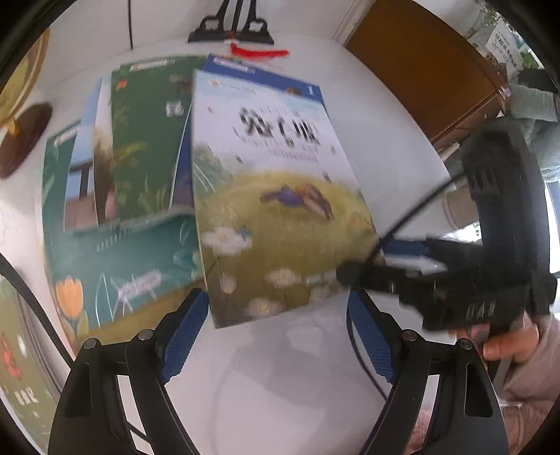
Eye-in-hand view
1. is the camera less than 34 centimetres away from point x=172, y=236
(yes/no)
yes
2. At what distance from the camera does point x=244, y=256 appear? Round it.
Depth: 14 centimetres.
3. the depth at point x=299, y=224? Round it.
Around 16 centimetres.
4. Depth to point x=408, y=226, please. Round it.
It's 24 centimetres away.
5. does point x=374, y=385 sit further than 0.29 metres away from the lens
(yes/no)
no
